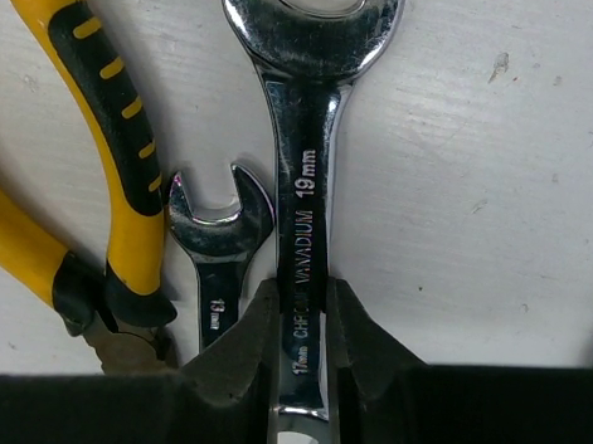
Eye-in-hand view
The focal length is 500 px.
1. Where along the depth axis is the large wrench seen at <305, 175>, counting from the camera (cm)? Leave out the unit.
12.3
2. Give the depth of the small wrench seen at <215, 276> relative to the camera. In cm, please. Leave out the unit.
14.2
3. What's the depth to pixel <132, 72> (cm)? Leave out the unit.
11.5
